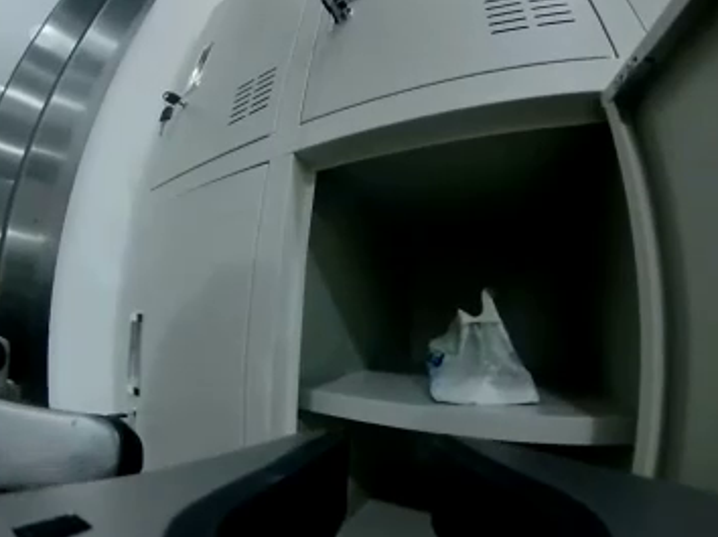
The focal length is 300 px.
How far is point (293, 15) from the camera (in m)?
0.302
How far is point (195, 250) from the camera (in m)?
0.291
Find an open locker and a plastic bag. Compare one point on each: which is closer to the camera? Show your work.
Open locker: pixel (670, 278), depth ~ 12.8 cm
Plastic bag: pixel (479, 357), depth ~ 24.2 cm
Compare the depths: 12.8 < 24.2
Answer: open locker
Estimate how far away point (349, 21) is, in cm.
25.6
